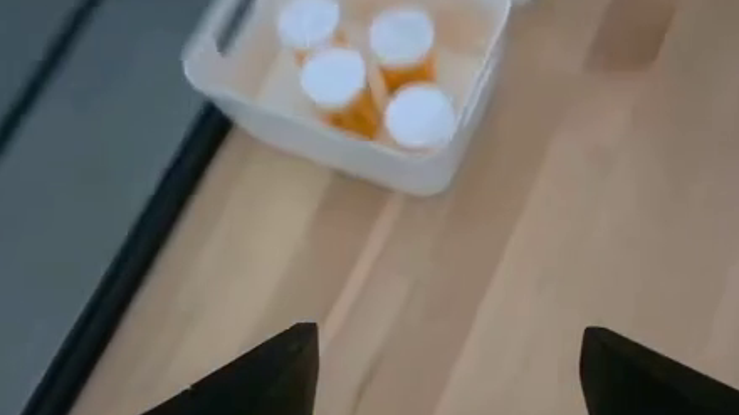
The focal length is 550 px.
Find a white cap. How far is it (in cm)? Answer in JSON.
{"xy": [420, 113], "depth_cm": 33.1}
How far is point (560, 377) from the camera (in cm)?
34.7
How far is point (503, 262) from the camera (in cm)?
37.3
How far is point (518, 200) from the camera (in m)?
0.38
